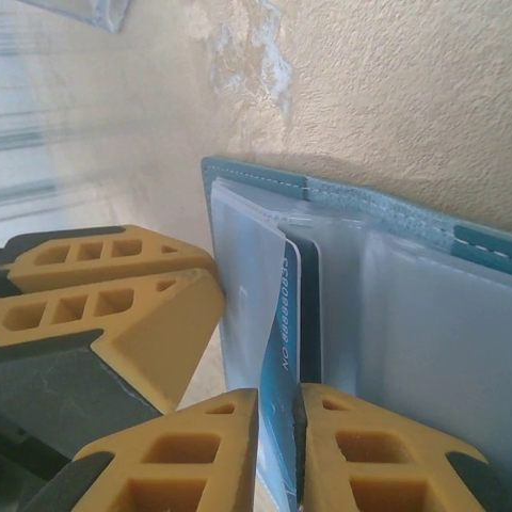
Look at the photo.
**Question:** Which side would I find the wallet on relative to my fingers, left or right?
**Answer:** Right.

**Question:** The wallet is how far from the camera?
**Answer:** Approximately 2.5 inches.

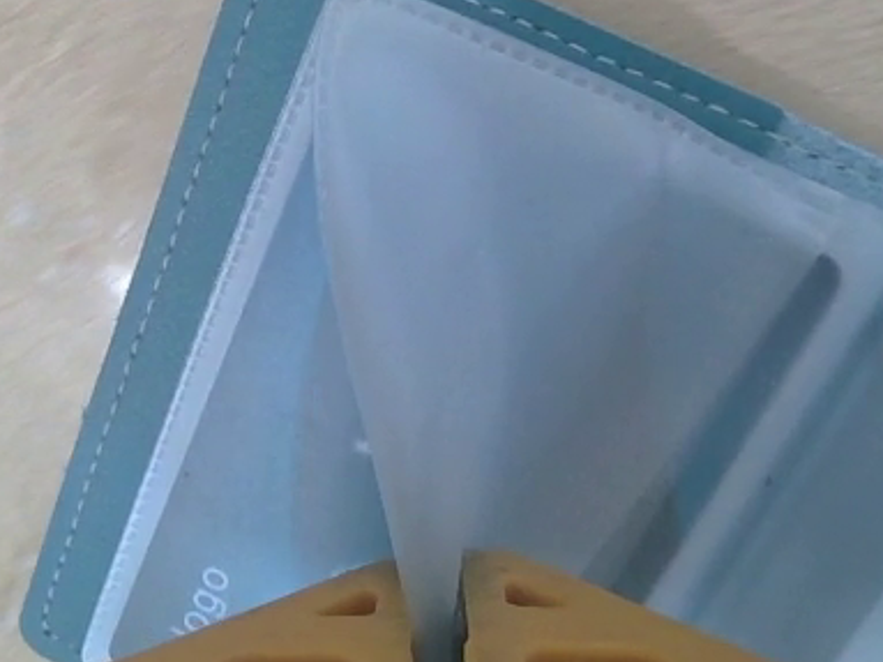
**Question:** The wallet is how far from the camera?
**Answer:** Approximately 3.7 inches.

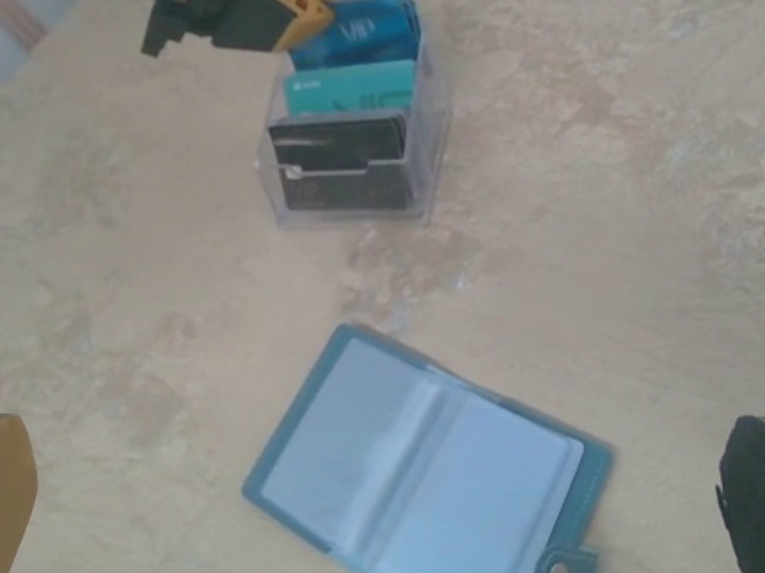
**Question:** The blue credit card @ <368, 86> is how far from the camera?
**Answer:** Approximately 17.0 inches.

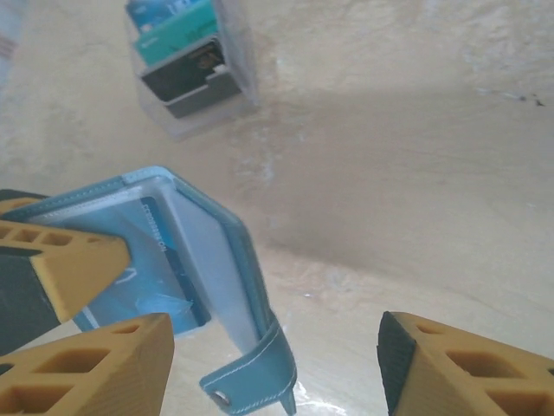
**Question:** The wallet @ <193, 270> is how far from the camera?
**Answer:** Approximately 7.1 inches.

